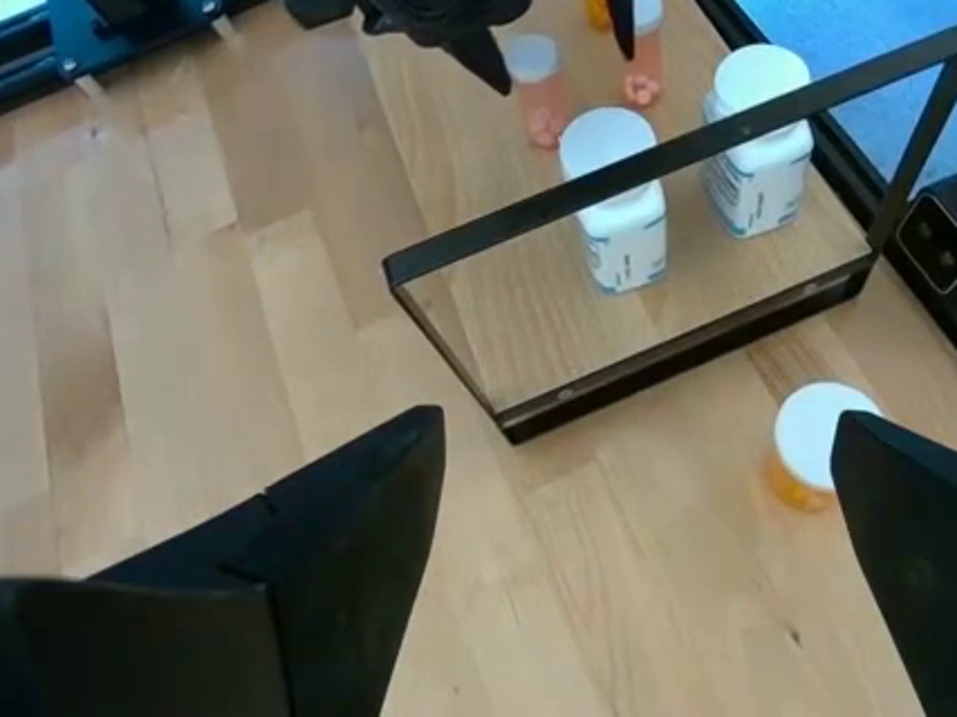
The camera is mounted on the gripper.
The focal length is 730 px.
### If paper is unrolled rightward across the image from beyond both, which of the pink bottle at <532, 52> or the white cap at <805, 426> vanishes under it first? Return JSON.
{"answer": "the pink bottle"}

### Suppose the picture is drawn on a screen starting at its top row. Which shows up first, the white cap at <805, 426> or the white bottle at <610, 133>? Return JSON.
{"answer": "the white bottle"}

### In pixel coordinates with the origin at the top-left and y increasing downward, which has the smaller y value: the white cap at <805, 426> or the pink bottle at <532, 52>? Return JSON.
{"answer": "the pink bottle"}

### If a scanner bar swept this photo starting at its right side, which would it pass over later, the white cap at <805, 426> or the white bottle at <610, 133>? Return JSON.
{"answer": "the white bottle"}

